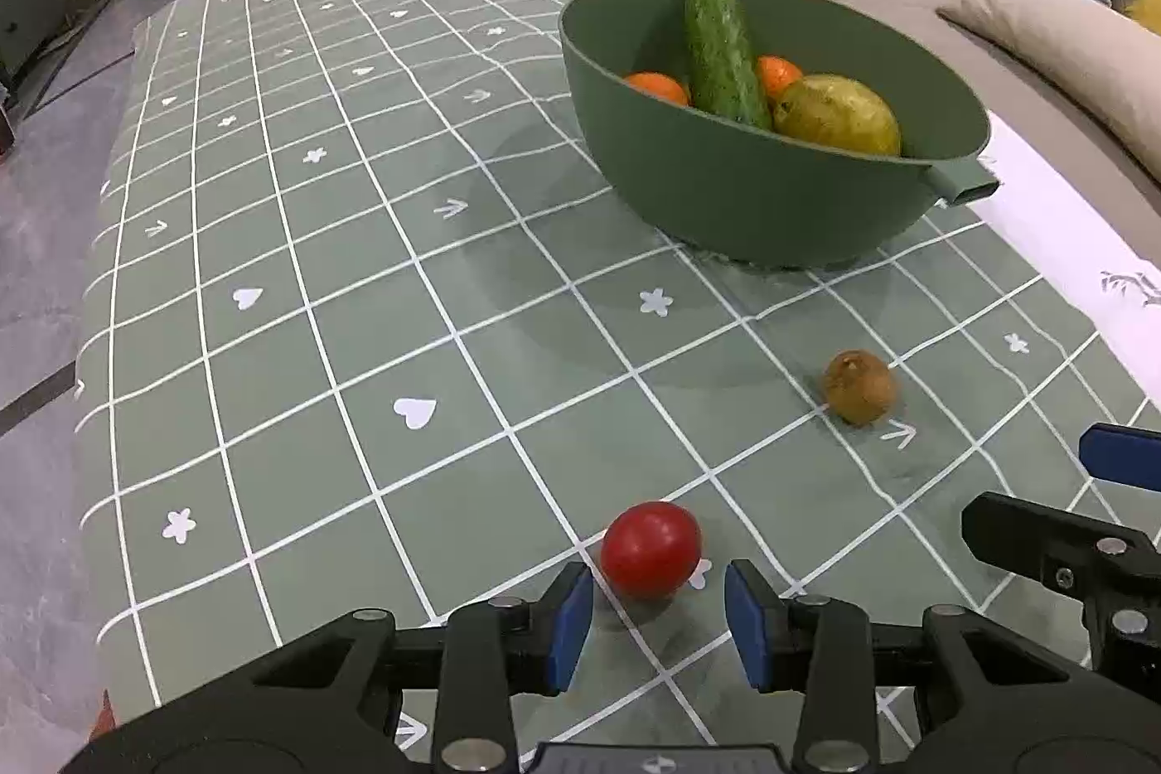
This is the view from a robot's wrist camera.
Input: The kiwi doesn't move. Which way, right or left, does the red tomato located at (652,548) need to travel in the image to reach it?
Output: right
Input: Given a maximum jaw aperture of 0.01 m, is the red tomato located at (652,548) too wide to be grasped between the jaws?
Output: yes
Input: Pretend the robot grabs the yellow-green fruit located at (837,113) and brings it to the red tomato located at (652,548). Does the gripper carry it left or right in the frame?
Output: left
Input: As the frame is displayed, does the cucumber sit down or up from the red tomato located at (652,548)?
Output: up
